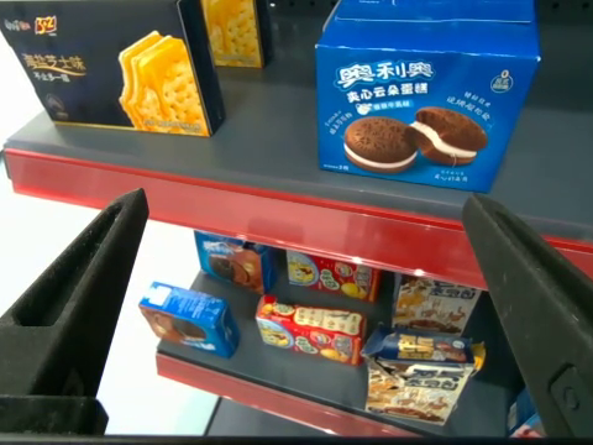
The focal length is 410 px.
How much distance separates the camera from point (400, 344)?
477 millimetres

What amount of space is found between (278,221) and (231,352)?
409 millimetres

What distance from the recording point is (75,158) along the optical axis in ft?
1.113

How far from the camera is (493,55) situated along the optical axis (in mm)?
207

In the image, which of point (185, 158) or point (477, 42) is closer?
point (477, 42)

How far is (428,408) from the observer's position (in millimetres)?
526

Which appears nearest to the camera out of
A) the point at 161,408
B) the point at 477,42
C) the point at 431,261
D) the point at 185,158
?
the point at 477,42

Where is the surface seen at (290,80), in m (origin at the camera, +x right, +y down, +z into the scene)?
(-0.006, -0.133, 0.381)

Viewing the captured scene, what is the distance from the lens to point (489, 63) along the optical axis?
21.0 centimetres

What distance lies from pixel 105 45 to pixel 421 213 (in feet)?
0.863

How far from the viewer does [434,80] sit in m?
0.224

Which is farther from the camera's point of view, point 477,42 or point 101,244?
point 477,42

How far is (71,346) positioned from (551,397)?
10.1 cm

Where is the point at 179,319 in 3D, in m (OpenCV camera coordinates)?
(-0.175, 0.146, 0.593)

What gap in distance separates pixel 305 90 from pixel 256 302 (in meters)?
0.421

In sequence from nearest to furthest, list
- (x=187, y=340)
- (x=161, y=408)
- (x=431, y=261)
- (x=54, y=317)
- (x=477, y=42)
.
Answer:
(x=54, y=317), (x=477, y=42), (x=431, y=261), (x=187, y=340), (x=161, y=408)

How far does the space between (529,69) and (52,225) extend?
1.853 meters

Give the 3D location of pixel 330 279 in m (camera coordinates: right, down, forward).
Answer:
(0.057, 0.097, 0.684)

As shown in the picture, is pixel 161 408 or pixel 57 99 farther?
pixel 161 408

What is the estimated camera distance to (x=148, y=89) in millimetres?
316

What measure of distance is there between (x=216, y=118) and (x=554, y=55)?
304mm

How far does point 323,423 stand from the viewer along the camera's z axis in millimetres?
599

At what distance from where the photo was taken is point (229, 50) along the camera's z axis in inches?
15.74
